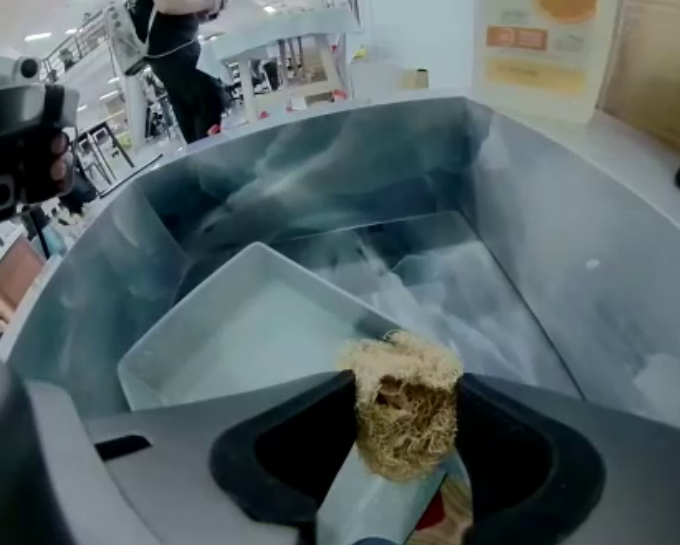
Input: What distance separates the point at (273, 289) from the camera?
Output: 23.9 centimetres
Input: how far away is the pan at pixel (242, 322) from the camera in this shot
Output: 22.2 centimetres
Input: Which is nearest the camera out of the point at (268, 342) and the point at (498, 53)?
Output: the point at (498, 53)
